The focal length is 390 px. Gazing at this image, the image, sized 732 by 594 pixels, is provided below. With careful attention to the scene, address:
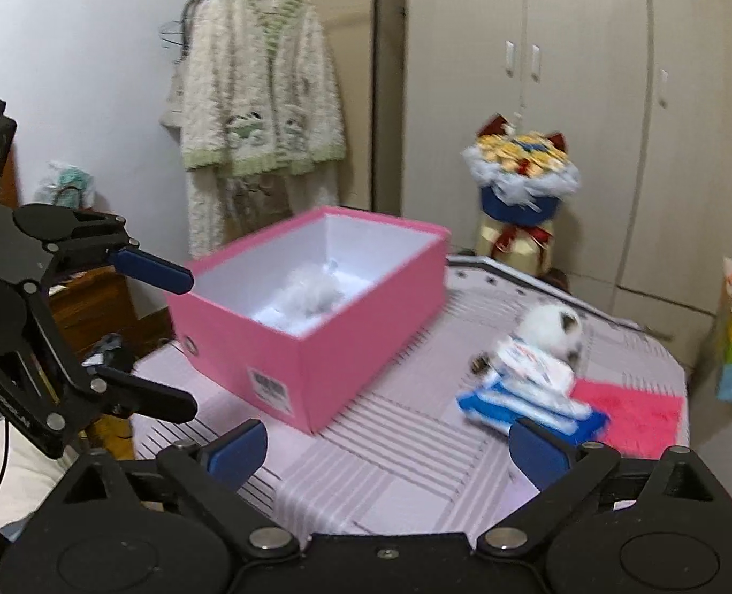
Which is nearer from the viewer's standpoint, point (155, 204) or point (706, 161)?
point (706, 161)

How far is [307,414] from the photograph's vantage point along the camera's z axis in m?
0.327

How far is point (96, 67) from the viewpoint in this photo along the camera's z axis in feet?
3.597

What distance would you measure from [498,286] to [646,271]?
664mm

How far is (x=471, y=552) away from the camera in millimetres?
50

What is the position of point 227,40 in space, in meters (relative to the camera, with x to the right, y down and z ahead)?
(-0.408, -0.756, 0.939)

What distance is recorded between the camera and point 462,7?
2.959 ft

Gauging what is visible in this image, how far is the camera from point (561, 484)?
0.069 meters

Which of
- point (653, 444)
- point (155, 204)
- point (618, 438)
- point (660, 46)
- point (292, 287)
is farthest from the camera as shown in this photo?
point (155, 204)

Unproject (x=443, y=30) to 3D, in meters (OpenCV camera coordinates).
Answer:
(0.210, -0.785, 0.961)

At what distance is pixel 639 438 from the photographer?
0.890 feet

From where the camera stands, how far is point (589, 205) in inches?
37.87

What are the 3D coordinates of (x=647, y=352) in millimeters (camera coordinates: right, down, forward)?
(396, 70, 457)

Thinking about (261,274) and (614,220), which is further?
(614,220)

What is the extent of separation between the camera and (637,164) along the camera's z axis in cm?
84.3

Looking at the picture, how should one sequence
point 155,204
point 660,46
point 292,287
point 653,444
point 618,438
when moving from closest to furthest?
point 653,444 → point 618,438 → point 292,287 → point 660,46 → point 155,204

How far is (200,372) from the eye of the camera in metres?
0.422

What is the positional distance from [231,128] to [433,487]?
43.58 inches

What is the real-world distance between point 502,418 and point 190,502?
298mm

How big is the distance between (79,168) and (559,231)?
5.604 feet

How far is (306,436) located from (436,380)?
0.153 meters

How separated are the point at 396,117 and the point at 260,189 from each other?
0.641 meters

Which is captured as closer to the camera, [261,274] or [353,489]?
[353,489]
